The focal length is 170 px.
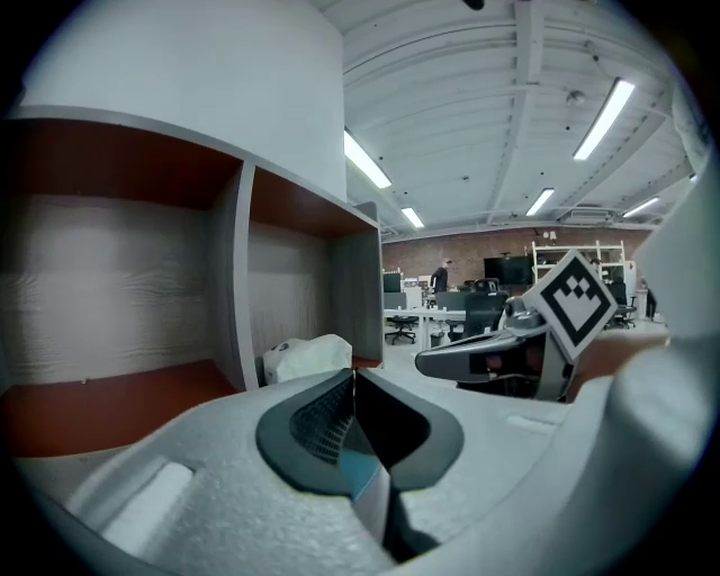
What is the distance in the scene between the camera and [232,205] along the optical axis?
0.377ft

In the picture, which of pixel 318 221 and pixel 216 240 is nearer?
pixel 216 240

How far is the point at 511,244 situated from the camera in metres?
3.409

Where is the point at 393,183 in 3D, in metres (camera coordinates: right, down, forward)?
(0.611, -1.781, 2.652)

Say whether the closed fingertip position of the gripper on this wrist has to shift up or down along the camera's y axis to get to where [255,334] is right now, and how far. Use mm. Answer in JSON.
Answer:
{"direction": "down", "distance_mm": 23}

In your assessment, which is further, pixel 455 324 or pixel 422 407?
pixel 455 324

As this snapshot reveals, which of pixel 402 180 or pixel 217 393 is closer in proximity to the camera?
pixel 217 393

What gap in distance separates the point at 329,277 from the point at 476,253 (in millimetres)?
4730

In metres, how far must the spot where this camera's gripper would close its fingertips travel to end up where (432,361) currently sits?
0.078

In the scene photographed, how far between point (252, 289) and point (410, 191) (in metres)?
3.398

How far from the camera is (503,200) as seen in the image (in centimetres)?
280.1

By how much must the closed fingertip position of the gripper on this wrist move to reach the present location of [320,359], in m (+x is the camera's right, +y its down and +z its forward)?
(-0.060, 0.048, 0.111)

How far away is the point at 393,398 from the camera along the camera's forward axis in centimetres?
7.2

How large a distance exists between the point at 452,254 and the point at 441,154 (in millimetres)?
2808

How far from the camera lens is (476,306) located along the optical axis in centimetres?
150.0

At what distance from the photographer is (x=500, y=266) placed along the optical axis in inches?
139.44

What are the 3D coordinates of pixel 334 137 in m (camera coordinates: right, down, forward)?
(-0.071, -0.457, 0.420)

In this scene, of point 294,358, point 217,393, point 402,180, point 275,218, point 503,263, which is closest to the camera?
point 217,393

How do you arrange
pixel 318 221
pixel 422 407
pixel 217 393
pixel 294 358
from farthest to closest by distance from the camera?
pixel 318 221
pixel 294 358
pixel 217 393
pixel 422 407

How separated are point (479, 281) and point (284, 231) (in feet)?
5.937

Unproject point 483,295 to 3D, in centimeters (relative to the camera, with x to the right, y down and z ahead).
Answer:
(123.6, 8.9, 145.3)

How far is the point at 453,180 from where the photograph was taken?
240.7cm

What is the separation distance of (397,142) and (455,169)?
1.099 m

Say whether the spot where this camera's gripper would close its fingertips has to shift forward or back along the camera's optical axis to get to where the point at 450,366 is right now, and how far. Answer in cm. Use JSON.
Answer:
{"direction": "forward", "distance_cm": 2.6}

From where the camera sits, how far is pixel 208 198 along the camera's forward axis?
0.148 metres

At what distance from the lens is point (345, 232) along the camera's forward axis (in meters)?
0.336

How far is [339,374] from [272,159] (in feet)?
1.206
